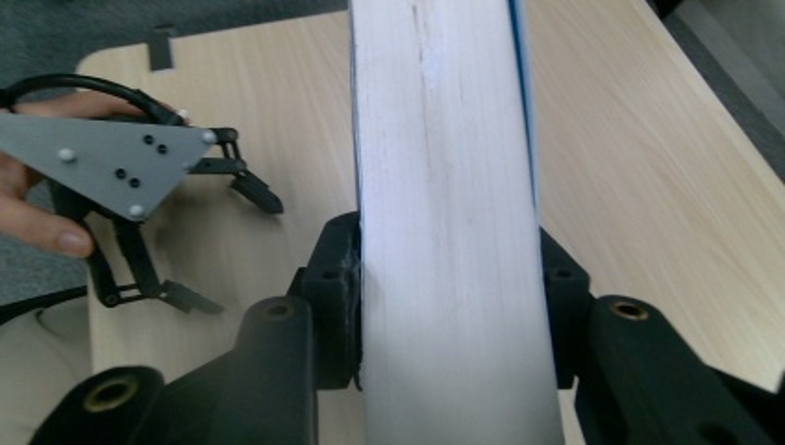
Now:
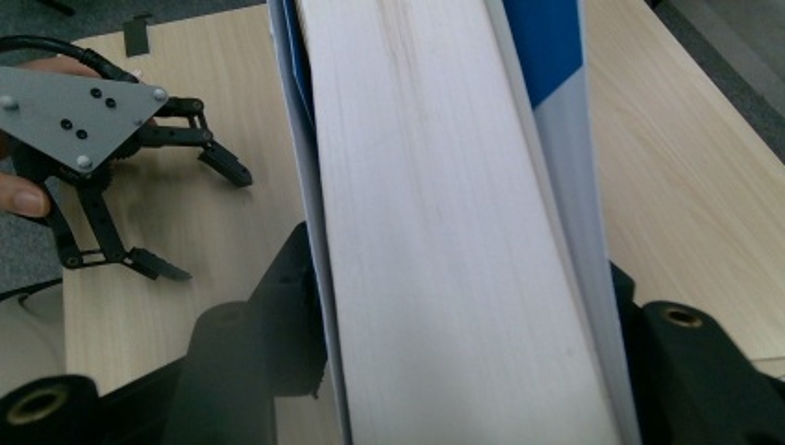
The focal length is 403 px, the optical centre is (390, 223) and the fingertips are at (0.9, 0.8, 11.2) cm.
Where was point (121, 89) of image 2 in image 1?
[172, 134]
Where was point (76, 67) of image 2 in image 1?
[120, 104]
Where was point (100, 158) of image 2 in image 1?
[152, 206]
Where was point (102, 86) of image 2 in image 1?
[155, 132]
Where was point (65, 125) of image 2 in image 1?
[119, 174]
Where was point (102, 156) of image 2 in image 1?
[154, 204]
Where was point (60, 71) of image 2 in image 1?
[103, 109]
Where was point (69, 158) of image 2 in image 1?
[122, 208]
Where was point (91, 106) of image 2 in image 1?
[144, 154]
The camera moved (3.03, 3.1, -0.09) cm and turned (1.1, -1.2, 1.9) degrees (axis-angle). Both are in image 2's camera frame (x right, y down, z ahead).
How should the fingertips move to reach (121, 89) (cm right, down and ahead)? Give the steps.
In image 1: (172, 134)
Lens distortion: small
Without the rotation = (172, 134) rotated by (-1.1, 1.2, -1.9) degrees = (181, 150)
Parallax in y = 150 - 89 = 61 px
Pixels from centre = 150 - 223 = -73 px
Depth = (focal length * move down - pixels from centre * move ahead) / parallax = (403 * 3.1 - (-73) * (-0.09)) / 61 = (1249.3 - 6.57) / 61 = 1242.73 / 61 = 20.4 cm
Right of the camera: about -13.8 cm
Down from the camera: about -6.8 cm
Offset = (right, down, depth) - fingertips = (-13.8, -6.8, 20.4) - (0.9, 0.8, 11.2) = (-14.7, -7.6, 9.2) cm
Between the fingers? no
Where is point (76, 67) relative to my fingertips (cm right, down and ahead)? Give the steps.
In image 1: (120, 104)
Lens distortion: small
Without the rotation = (120, 104) rotated by (-1.1, 1.2, -1.9) degrees = (130, 123)
Parallax in y = 123 - 67 = 56 px
Pixels from centre = 123 - 223 = -100 px
Depth = (focal length * move down - pixels from centre * move ahead) / parallax = (403 * 3.1 - (-100) * (-0.09)) / 56 = (1249.3 - 9) / 56 = 1240.3 / 56 = 22.1 cm
Right of the camera: about -17.4 cm
Down from the camera: about -8.6 cm
Offset = (right, down, depth) - fingertips = (-17.4, -8.6, 22.1) - (0.9, 0.8, 11.2) = (-18.3, -9.4, 10.9) cm
Between the fingers? no
